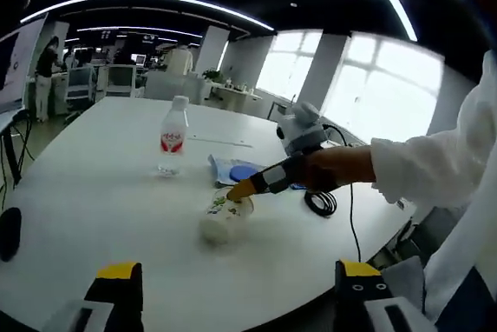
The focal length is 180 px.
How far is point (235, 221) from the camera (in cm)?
27.9
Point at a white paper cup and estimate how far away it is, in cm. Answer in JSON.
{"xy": [225, 218], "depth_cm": 27.2}
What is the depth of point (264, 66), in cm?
408.4
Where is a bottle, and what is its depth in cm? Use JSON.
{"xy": [174, 124], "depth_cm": 32.6}
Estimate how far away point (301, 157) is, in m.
0.258
